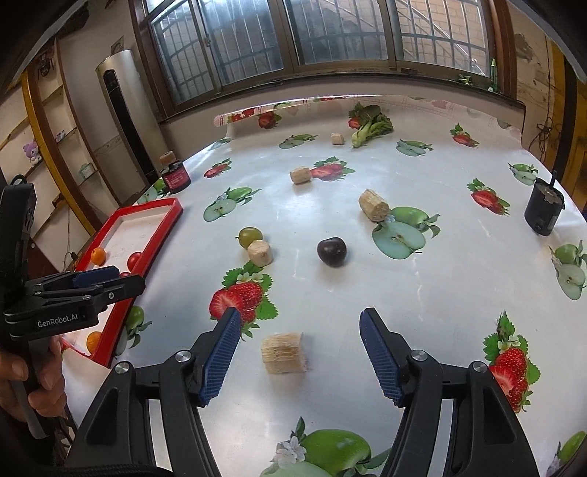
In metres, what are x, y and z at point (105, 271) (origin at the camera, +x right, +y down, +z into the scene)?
(-0.209, 0.020, 0.176)

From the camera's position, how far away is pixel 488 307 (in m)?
0.152

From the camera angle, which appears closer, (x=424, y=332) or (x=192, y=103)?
(x=424, y=332)

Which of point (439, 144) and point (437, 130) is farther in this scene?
point (437, 130)

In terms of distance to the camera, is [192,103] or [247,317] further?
[192,103]

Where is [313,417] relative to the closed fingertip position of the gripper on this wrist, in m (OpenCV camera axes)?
(0.009, 0.083, 0.003)

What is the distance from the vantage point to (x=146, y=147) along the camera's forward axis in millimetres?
1455

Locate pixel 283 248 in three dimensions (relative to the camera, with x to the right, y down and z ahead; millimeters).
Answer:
(-18, -5, 253)

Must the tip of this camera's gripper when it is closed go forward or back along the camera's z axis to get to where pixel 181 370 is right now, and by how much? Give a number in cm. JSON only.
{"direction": "back", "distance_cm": 6.6}

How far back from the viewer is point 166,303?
0.757 feet

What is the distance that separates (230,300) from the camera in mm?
219

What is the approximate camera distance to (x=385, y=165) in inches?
13.39

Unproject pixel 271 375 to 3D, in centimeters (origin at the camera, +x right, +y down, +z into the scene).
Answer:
(-2.2, 9.7, 16.0)

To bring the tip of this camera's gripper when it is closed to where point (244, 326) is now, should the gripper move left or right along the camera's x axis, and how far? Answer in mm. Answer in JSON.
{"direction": "left", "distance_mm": 52}

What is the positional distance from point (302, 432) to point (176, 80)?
250.9 cm

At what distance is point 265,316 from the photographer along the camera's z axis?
19.9cm

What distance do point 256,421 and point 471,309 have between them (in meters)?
0.205

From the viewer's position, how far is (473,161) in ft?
1.050

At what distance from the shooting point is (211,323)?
20.3 cm

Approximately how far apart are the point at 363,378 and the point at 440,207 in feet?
0.764

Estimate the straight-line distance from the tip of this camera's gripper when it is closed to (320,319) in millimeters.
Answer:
64

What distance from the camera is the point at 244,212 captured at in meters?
0.318

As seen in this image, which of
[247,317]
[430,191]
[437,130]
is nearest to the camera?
[247,317]

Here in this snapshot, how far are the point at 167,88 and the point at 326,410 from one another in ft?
8.079

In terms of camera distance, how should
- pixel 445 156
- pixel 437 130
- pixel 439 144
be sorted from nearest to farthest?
1. pixel 445 156
2. pixel 439 144
3. pixel 437 130

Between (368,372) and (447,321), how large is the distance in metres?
0.081

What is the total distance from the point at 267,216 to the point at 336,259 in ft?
0.428
